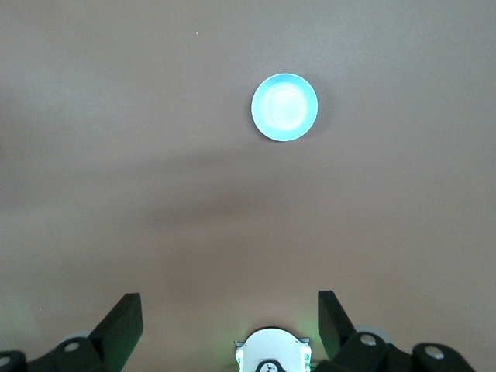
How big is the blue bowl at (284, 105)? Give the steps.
Physical size ≈ 12.2 cm
Opposite edges: (284, 74), (284, 140)
Size in pixels = 140 − 74 = 66 px
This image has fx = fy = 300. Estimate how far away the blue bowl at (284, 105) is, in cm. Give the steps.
Distance from the camera = focal length × physical size / size in pixels = 300 × 12.2 / 66 = 55.5 cm
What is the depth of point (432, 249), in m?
0.641
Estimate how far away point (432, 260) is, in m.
0.648
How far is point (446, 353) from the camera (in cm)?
9.3
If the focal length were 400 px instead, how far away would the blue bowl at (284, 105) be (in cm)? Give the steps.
Distance from the camera = focal length × physical size / size in pixels = 400 × 12.2 / 66 = 73.9 cm
